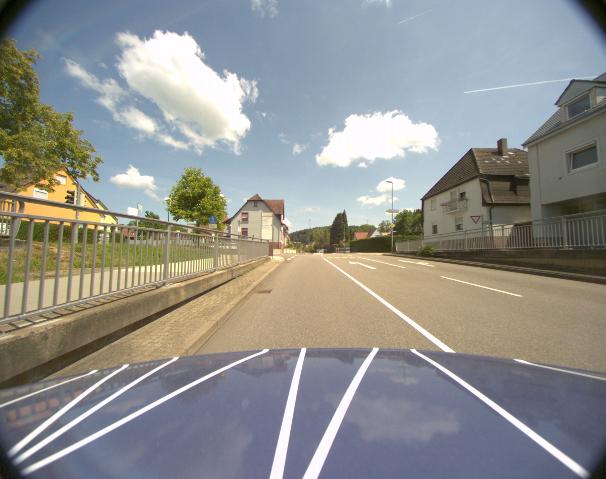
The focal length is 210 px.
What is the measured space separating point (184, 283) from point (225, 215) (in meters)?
18.3

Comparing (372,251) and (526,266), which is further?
(372,251)

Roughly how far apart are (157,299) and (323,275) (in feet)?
24.9

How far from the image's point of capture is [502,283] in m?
7.60

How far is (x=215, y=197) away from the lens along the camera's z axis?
2123cm

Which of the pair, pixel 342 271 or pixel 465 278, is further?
pixel 342 271

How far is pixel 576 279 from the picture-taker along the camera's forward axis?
7424 mm

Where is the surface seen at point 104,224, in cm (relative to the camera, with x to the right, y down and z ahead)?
(-272, -24, 289)

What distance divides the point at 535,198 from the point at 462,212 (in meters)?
6.21

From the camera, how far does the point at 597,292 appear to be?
6.21 meters

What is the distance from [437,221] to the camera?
24.6 metres

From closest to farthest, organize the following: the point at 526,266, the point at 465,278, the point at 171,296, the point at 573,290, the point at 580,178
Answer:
the point at 171,296 < the point at 573,290 < the point at 465,278 < the point at 526,266 < the point at 580,178

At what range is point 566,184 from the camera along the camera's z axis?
42.4 feet

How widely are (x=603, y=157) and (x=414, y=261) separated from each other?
1087 centimetres

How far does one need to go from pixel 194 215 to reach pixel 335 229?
193 feet

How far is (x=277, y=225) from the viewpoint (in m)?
38.7

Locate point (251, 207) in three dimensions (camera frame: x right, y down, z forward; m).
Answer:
(-9.54, -6.24, 38.79)

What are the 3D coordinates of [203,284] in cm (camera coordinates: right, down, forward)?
(-260, 109, 550)

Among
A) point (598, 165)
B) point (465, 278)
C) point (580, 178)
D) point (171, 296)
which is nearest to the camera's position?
point (171, 296)

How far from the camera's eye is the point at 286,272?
1174cm

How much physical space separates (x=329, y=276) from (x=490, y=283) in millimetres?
6036

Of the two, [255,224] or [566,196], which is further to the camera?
[255,224]

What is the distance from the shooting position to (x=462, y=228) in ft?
71.0
